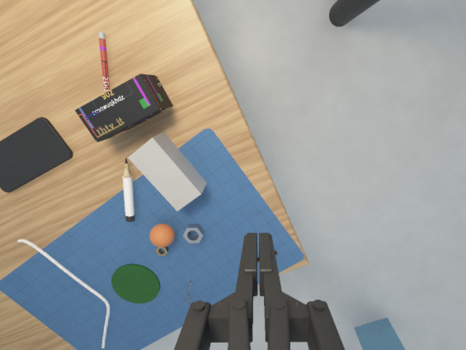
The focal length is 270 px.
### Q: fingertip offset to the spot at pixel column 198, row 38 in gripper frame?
Left 85 mm, then up 147 mm, then forward 318 mm

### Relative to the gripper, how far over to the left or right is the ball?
Left 165 mm

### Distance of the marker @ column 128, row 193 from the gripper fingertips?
385 mm

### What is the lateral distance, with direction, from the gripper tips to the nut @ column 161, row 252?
Left 185 mm

